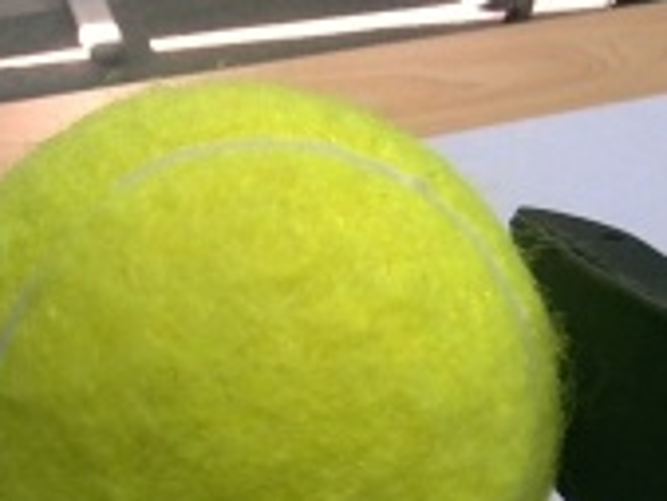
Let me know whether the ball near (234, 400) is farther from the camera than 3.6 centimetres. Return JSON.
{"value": true}

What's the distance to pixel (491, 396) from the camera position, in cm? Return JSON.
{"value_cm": 6.4}

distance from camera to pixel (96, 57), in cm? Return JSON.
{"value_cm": 153.2}

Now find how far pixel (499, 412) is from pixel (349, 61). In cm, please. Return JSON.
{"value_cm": 44.2}

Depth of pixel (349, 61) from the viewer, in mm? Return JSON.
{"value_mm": 492}

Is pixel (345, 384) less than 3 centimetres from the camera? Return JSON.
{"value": false}

